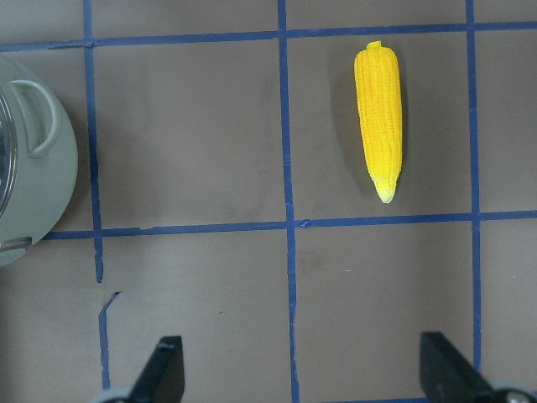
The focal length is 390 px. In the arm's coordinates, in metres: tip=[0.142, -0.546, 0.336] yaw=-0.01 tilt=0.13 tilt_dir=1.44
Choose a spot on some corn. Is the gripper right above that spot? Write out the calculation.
Corn: at (375, 63)
Spot straight below the gripper: (278, 254)
Gap right in the picture ≈ 0.113 m
Gap up in the picture ≈ 0.220 m
Picture right, in the arm's axes = (cos(yaw), sin(yaw)) = (cos(-0.01), sin(-0.01)) = (1.000, -0.010)
Picture up, in the arm's axes = (-sin(yaw), cos(yaw)) = (0.010, 1.000)
Move = gap right · picture right + gap up · picture up = 0.113 · (1.000, -0.010) + 0.220 · (0.010, 1.000) = (0.115, 0.219) m
New position = tip + move = (0.142, -0.546) + (0.115, 0.219) = (0.257, -0.327) m
Distance to move = √(0.115² + 0.219²) = 0.247 m
Lined up (within 0.02 m)? 0.247 ≥ 0.02, so no
